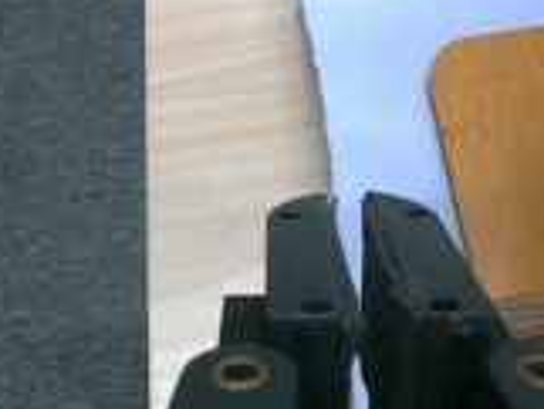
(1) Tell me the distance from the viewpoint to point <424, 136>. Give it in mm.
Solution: It's about 197 millimeters away.
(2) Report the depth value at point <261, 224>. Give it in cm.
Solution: I'd estimate 21.3 centimeters.
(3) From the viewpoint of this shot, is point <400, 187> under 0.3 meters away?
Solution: yes
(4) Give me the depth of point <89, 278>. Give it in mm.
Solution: 907 millimeters.
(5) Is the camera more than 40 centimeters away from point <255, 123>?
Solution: no
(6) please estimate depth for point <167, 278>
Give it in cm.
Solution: It's roughly 21.0 centimeters from the lens.
